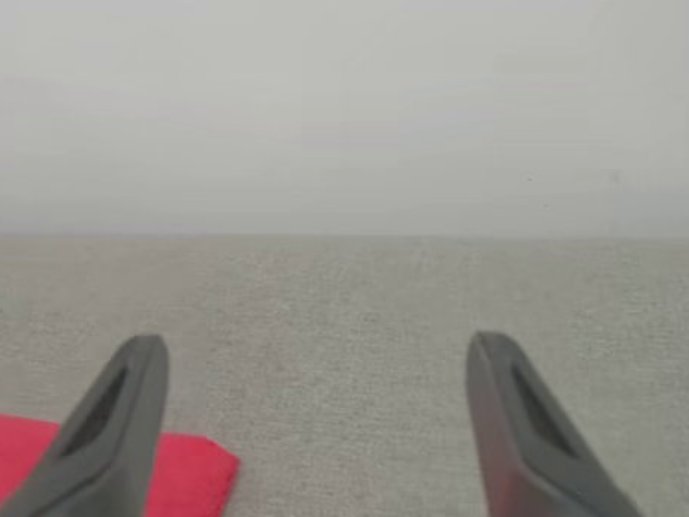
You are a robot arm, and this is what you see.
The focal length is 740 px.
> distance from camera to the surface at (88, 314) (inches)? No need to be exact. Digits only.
16
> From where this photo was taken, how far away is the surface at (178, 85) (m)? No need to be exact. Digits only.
0.60
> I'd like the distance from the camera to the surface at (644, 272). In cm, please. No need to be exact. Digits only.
40
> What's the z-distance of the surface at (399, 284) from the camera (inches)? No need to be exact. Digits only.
16
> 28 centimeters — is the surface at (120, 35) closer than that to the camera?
No.
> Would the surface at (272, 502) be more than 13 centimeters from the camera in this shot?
Yes.
